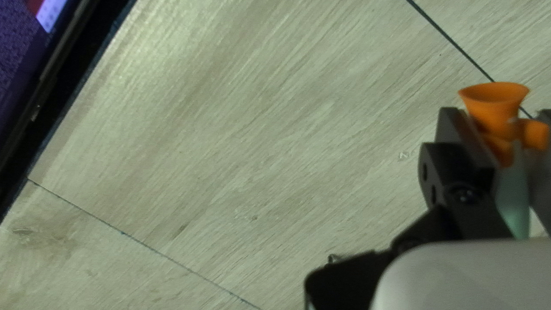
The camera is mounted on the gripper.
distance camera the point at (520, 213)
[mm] About 140 mm.
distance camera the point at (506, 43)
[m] About 0.274 m.
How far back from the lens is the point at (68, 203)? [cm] About 40.2 cm.
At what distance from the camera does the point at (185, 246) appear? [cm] About 41.3 cm.
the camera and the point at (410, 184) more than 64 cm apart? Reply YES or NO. NO.
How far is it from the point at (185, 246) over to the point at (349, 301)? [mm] About 335 mm.
